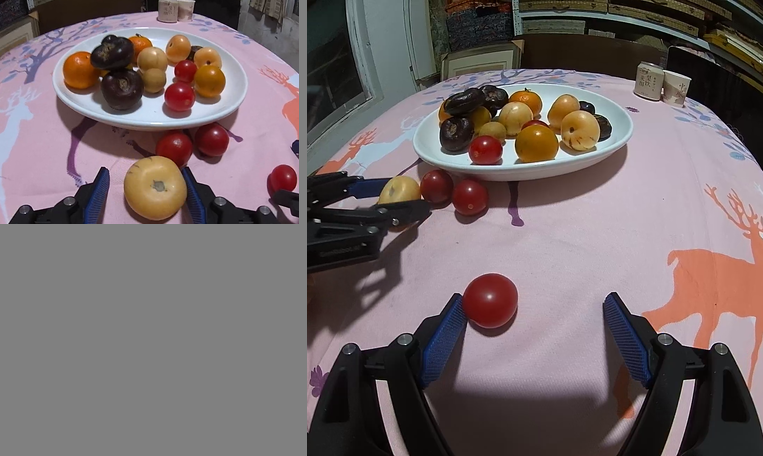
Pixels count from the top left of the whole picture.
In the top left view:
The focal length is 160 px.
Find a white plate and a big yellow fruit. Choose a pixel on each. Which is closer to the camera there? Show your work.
White plate: pixel (234, 106), depth ≈ 12.7 cm
Big yellow fruit: pixel (154, 191), depth ≈ 9.1 cm
Comparison: 9.1 < 12.7
Answer: big yellow fruit
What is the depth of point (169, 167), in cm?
10.0
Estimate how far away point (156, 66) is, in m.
0.176
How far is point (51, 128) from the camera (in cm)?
15.8
